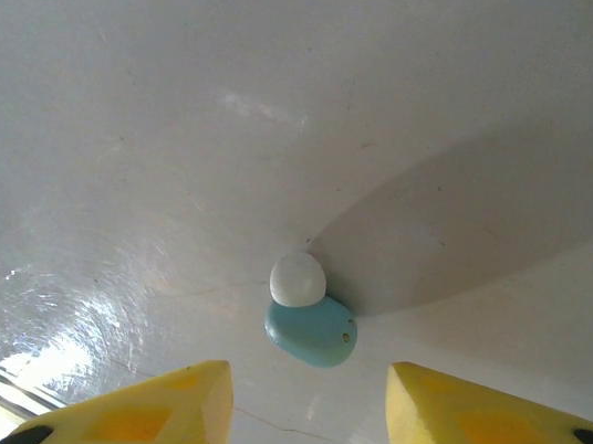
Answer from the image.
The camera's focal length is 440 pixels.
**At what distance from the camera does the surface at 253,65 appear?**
The depth is 76 mm.

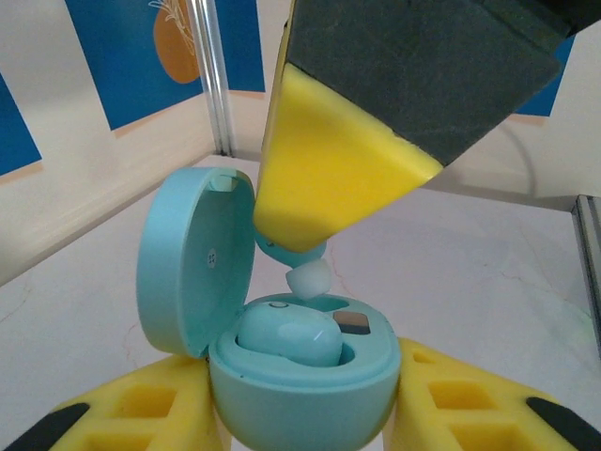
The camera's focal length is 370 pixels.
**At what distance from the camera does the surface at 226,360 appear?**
The depth is 66 mm.

